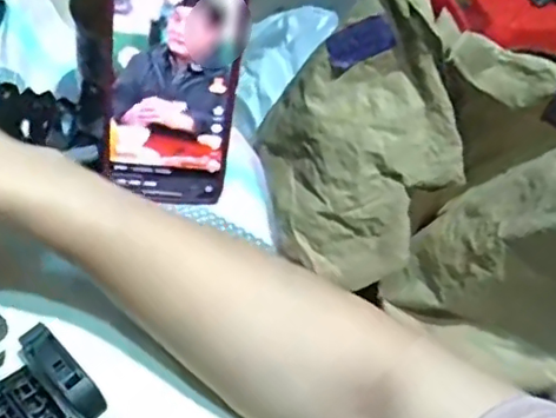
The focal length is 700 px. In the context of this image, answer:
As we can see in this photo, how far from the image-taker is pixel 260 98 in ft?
5.03

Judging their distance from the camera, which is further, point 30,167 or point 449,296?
point 449,296

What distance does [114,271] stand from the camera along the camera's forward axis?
0.33 meters

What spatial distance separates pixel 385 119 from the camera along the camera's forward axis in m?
1.04

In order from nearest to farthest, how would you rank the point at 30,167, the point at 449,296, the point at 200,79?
the point at 30,167 → the point at 200,79 → the point at 449,296

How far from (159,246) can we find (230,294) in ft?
0.14

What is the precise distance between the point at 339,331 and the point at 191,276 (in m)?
0.07

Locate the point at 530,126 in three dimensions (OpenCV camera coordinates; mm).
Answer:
(361, -119, 1057)

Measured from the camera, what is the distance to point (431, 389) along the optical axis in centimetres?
32.8

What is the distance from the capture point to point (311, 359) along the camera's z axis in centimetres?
33.4

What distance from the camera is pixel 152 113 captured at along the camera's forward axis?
417 mm

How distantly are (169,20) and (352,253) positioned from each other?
79.9 centimetres

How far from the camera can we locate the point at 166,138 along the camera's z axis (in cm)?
42.6

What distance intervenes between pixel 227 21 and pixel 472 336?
94.7cm

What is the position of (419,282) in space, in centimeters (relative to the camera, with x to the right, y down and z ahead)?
(24.1, 12.5, 123.3)

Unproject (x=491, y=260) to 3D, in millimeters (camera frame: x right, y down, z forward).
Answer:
(308, 76, 1059)

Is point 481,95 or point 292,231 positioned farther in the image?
point 292,231

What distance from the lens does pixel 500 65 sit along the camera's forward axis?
3.215 feet

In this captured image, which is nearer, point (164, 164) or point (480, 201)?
point (164, 164)

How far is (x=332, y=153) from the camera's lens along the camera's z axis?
107.6cm

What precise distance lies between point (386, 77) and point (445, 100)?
3.48 inches

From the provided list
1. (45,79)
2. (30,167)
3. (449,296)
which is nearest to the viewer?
(30,167)

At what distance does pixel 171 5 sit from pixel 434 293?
0.91 metres
